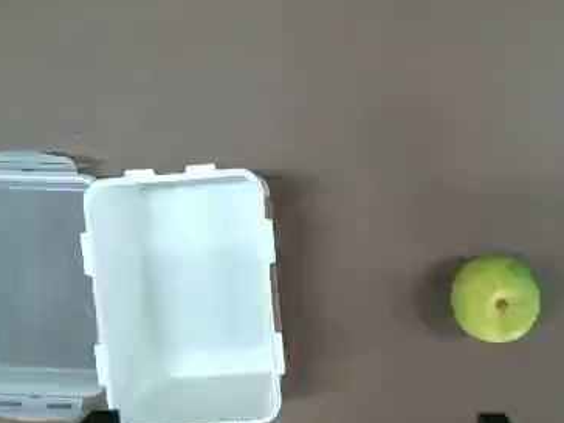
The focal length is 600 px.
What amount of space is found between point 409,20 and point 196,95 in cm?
22.0

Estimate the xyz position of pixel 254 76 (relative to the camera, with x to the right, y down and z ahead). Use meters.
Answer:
(-0.025, -0.131, 0.594)

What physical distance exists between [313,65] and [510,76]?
19.1cm

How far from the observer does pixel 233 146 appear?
1.972ft

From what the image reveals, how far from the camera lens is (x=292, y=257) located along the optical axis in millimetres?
602

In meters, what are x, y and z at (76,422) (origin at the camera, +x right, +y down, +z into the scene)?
(-0.210, 0.217, 0.630)

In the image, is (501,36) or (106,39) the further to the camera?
(106,39)

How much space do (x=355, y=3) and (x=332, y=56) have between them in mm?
55

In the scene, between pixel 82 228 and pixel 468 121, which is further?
pixel 82 228

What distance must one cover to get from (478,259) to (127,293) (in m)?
0.33

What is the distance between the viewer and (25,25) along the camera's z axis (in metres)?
0.61

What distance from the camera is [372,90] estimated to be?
1.913 feet

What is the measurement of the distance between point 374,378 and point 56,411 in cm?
31.8

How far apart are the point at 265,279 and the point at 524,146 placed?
285 mm

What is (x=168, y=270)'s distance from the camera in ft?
2.02

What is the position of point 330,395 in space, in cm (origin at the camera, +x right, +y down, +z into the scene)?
(5.0, 18.9, 60.8)

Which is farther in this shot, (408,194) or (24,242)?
(24,242)

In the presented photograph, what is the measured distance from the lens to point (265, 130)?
23.49 inches

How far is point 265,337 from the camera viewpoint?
608 mm

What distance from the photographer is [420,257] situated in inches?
23.20

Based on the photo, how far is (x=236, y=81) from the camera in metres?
0.60
